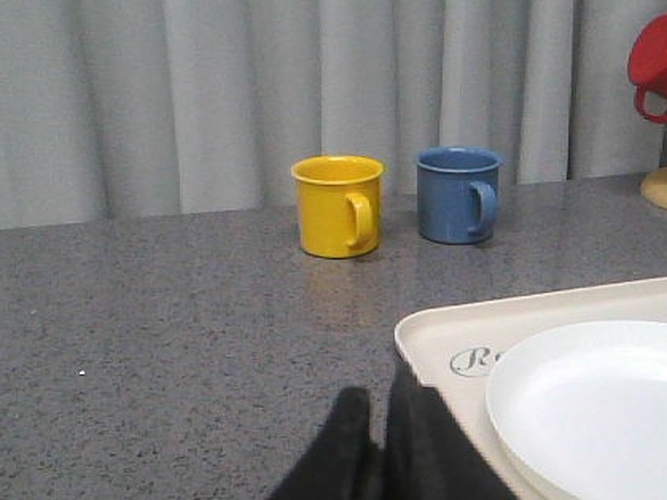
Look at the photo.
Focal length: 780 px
1. How far into the scene is the surface at (414, 2), counting from the camera? (in cm)
75.6
2. How far into the scene is the surface at (427, 300), counting from the camera? (in cm)
56.5
3. How far into the scene is the surface at (519, 78), counting from the camera? (in cm)
80.4
4. How far into the scene is the surface at (288, 67), counting from the camera? (in cm)
75.2
5. How far into the scene is the surface at (242, 241), counting from the camera? (in cm)
69.6
6. How far into the scene is the surface at (339, 83), counting from the camera? (in cm)
75.1
7. If I'm looking through this camera, how far away is the surface at (585, 462)? (in cm)
37.5
8. I want to know how far the surface at (427, 300) is from the surface at (339, 83). (in cm)
27.6
